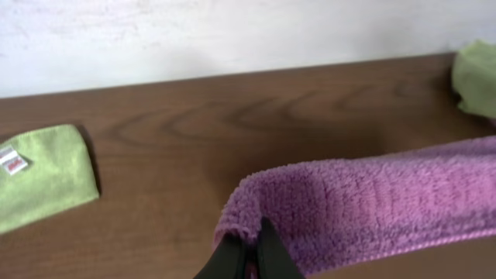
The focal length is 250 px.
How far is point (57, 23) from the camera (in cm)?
37.4
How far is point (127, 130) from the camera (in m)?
0.408
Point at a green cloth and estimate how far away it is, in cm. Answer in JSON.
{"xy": [52, 186], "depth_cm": 33.1}
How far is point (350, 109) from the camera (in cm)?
46.6
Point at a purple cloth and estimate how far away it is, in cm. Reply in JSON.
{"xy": [357, 210], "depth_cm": 12.4}
